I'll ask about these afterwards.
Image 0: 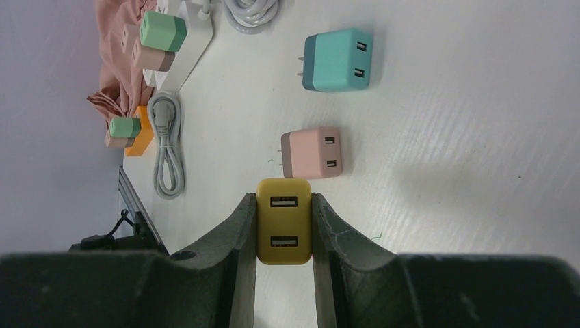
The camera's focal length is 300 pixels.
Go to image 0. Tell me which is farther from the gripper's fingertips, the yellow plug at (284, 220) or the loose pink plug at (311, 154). loose pink plug
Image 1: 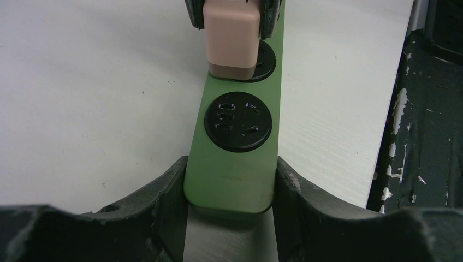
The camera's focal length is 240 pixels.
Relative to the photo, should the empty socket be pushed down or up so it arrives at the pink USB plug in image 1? up
